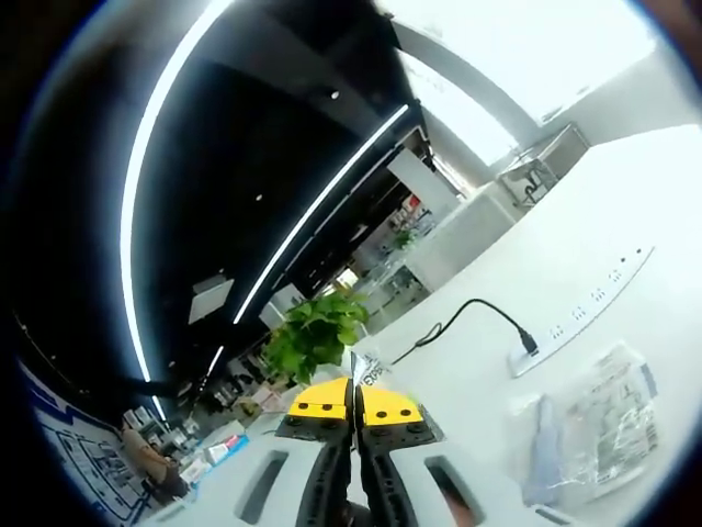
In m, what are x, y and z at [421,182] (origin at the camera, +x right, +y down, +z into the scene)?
(1.234, -1.945, 4.785)

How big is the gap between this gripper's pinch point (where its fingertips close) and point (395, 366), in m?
0.506

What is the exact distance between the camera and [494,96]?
136.5cm

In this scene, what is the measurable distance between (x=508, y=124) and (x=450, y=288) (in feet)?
6.441

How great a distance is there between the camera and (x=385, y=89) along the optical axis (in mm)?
2494

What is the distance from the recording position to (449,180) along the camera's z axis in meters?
5.170

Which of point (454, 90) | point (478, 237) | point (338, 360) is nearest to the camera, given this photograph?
point (338, 360)

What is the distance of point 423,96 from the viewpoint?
2753 millimetres

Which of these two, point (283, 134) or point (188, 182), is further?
point (283, 134)

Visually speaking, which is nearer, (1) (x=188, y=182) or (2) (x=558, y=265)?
(2) (x=558, y=265)

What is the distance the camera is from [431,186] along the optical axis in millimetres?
4751

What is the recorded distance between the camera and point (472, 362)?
1.143ft

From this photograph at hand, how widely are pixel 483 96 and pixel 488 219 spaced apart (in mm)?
1716

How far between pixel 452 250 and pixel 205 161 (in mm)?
2222

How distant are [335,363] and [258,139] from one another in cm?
232.0

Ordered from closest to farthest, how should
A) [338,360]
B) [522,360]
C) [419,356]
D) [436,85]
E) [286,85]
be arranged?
[522,360] → [419,356] → [338,360] → [286,85] → [436,85]

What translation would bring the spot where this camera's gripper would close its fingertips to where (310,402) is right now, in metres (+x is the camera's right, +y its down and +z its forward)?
(-0.034, -0.001, -0.044)

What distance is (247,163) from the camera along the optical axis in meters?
2.092

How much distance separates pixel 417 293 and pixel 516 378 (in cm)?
385.5

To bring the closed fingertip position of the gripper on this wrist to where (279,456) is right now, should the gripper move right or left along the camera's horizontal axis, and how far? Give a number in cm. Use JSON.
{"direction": "left", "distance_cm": 3.7}

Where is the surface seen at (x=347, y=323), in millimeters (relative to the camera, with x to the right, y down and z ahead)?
(-52, 148, 645)

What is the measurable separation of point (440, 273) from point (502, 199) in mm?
1976

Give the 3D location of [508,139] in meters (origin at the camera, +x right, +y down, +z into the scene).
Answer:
(1.496, -1.374, 1.818)

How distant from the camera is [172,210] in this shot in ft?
5.574

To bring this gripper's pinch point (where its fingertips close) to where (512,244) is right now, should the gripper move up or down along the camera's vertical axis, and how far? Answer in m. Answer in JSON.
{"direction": "up", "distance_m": 0.135}

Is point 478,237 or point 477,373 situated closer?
point 477,373

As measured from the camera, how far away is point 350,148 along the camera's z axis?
3.256 m
